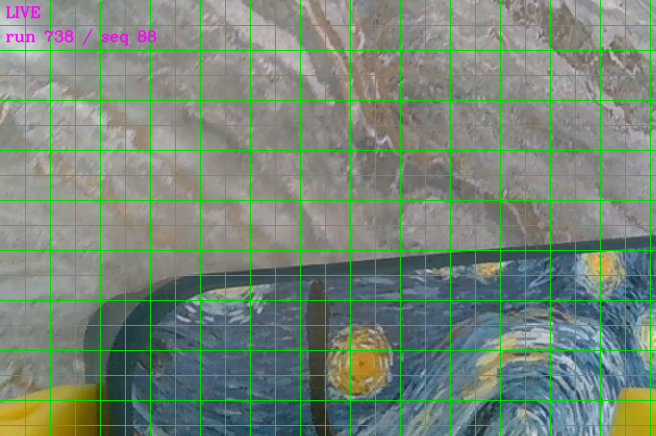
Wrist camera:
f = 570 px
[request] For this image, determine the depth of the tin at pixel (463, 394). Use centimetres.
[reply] 11 cm
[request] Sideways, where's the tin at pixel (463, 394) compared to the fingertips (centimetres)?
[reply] 2 cm to the right
